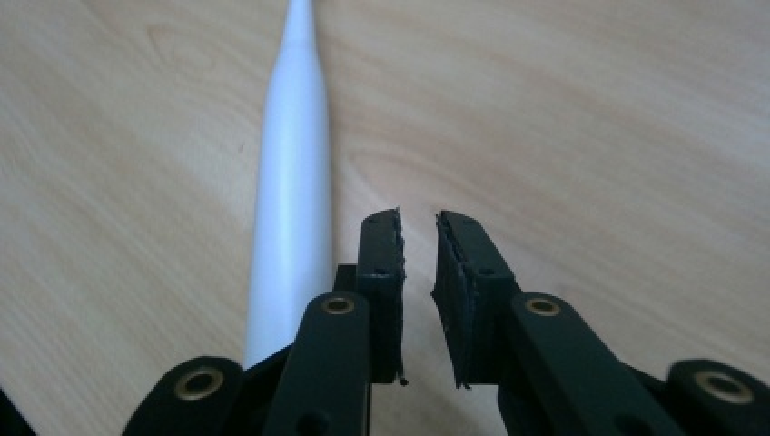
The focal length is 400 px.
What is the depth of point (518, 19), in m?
0.18
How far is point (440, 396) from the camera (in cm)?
11.8
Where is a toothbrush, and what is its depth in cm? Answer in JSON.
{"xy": [293, 264], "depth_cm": 12.7}
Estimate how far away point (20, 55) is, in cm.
18.8
